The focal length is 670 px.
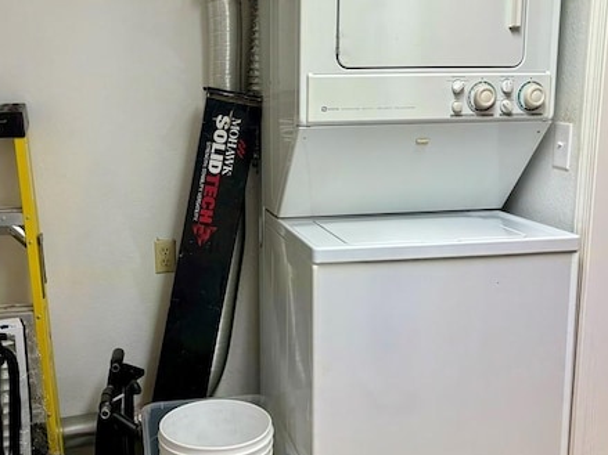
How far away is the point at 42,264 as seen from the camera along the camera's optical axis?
80.8 inches

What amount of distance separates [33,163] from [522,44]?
1.51 metres

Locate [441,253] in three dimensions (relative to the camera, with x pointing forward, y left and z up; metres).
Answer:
(1.67, -0.33, -0.06)

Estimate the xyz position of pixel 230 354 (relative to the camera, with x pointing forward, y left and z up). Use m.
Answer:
(2.42, 0.26, -0.45)

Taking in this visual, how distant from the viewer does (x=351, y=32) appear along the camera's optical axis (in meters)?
1.66

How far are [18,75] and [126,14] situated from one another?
0.39m

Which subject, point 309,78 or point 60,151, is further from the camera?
point 60,151

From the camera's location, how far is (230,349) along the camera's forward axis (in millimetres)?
2414

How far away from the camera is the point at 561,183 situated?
6.15ft

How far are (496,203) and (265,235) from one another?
0.72m

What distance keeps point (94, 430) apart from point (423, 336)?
1248mm

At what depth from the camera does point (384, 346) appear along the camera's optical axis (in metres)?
1.70

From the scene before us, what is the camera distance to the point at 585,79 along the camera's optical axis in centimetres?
175

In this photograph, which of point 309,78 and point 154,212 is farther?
point 154,212

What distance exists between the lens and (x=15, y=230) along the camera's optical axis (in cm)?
196

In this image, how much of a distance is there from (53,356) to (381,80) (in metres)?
1.42

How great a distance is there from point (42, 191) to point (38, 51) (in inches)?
17.6

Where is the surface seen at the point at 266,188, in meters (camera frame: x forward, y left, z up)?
(2.11, 0.12, 0.12)

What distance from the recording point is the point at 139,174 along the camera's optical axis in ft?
7.29

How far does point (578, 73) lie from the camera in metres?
1.78

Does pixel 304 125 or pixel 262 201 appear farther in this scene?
pixel 262 201
